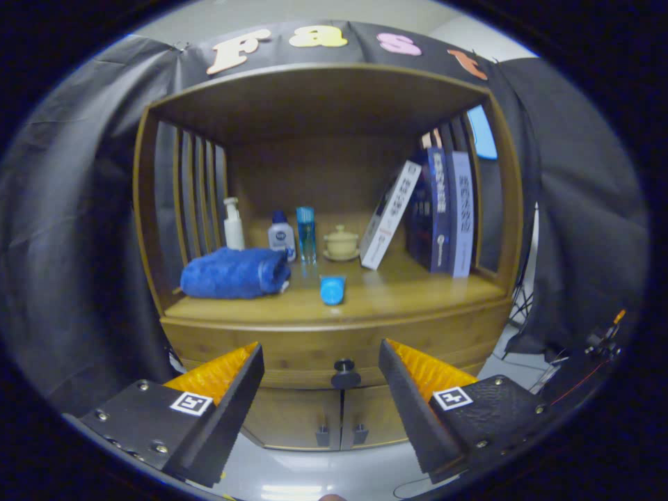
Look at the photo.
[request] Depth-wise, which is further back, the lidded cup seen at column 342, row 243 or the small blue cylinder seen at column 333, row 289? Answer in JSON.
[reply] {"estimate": "lidded cup"}
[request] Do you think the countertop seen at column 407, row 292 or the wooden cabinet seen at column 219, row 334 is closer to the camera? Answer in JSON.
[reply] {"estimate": "wooden cabinet"}
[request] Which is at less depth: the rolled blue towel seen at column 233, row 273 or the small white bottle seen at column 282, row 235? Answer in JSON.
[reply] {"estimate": "rolled blue towel"}
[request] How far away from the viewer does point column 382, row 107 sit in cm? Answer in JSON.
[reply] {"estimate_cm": 34.8}
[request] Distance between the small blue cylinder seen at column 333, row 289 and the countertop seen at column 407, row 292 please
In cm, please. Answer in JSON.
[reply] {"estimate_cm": 11.7}
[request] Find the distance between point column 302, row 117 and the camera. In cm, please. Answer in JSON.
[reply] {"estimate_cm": 38.7}
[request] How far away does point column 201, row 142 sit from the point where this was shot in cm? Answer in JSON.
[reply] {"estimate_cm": 38.3}
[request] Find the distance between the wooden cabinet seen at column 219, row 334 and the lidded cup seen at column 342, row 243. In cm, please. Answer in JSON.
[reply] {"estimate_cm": 33.1}
